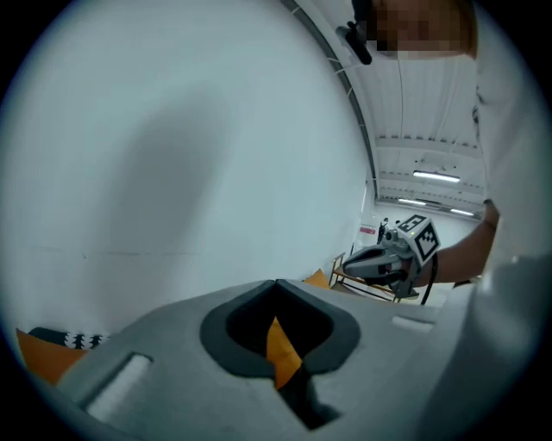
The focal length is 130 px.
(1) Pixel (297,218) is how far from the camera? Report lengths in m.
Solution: 0.756 m
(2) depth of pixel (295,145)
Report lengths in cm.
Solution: 63.5 cm
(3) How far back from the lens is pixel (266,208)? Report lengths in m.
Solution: 0.569 m
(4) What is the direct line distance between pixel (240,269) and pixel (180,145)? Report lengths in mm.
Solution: 493 mm
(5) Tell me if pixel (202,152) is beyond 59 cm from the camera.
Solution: No
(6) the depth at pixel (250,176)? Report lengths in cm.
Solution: 48.5 cm
